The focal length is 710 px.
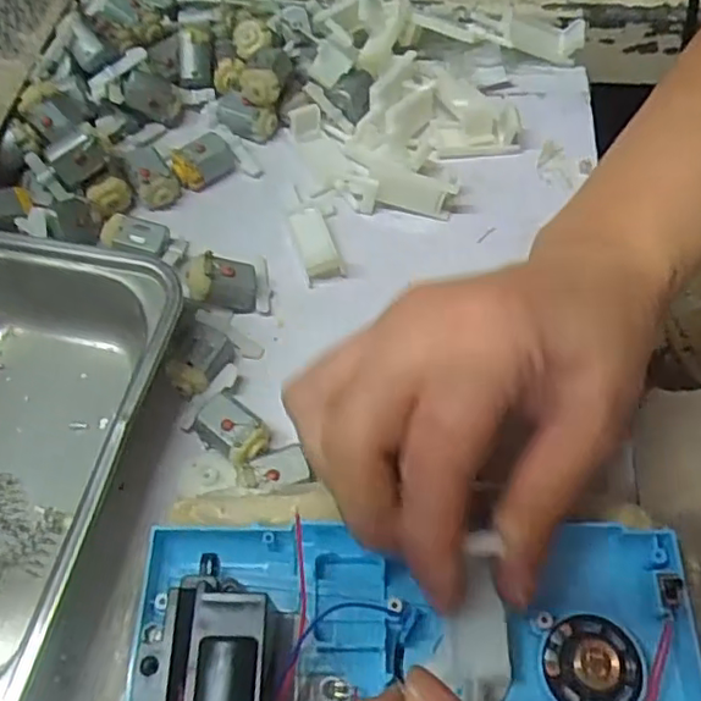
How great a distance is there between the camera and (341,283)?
317 millimetres

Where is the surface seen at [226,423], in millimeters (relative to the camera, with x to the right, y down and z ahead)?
(-47, 27, 268)

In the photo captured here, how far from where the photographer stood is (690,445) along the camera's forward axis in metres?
0.342

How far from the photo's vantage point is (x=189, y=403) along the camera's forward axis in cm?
28.5

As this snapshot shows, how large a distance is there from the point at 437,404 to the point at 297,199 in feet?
0.580

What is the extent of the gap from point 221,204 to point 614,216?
181 millimetres

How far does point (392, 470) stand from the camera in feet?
0.653

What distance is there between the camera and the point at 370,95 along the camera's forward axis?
1.134 ft

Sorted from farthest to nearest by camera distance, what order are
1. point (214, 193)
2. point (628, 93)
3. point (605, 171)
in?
point (628, 93)
point (214, 193)
point (605, 171)

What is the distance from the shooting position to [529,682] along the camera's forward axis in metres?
0.212

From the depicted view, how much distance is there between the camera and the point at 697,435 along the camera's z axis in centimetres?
34.7

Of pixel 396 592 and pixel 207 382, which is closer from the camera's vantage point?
pixel 396 592

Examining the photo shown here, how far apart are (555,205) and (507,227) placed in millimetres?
28

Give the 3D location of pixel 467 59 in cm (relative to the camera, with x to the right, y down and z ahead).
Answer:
(6.0, -15.1, 36.8)

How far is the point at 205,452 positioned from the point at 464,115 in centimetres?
20.9

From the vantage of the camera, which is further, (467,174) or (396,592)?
(467,174)

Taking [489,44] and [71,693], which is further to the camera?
[489,44]

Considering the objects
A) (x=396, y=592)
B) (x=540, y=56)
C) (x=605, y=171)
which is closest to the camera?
(x=396, y=592)

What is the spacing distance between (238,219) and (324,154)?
0.055 meters

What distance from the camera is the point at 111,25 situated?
0.351 meters

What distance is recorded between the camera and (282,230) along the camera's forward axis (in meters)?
0.330

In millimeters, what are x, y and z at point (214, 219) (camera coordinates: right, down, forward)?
(-64, -62, 335)

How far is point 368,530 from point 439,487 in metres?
0.027
